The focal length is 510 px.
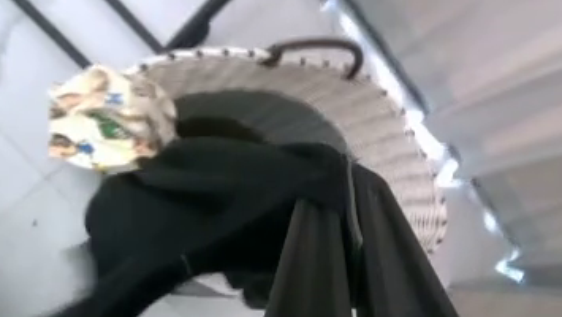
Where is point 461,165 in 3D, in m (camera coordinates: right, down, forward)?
(0.535, 0.022, 1.499)

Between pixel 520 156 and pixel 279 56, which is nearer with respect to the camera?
pixel 279 56

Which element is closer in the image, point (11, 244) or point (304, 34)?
point (11, 244)

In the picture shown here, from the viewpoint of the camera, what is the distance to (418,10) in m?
1.313

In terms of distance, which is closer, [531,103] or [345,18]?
[531,103]

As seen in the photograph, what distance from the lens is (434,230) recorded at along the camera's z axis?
0.790m

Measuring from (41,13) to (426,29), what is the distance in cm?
89.4

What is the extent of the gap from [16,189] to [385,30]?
0.993m

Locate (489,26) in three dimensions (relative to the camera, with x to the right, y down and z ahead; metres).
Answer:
(0.498, -0.313, 1.221)

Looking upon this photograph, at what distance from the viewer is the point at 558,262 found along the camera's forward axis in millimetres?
1469

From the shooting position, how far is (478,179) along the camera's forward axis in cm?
152.7

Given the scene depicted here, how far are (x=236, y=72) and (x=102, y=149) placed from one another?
225 millimetres

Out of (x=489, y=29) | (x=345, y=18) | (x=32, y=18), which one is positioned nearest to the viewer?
(x=32, y=18)

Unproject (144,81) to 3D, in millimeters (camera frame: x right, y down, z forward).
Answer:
(-143, -81, 554)

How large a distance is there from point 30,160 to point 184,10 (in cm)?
46.5

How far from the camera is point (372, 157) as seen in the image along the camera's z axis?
2.815ft

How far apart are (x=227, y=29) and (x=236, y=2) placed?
0.256ft

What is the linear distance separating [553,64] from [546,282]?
71.9cm

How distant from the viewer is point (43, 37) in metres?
0.957

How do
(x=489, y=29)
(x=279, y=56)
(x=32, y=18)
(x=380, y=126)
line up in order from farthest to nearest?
1. (x=489, y=29)
2. (x=32, y=18)
3. (x=380, y=126)
4. (x=279, y=56)

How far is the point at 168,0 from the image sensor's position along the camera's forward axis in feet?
3.687

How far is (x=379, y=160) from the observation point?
0.852 metres

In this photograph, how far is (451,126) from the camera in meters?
1.400
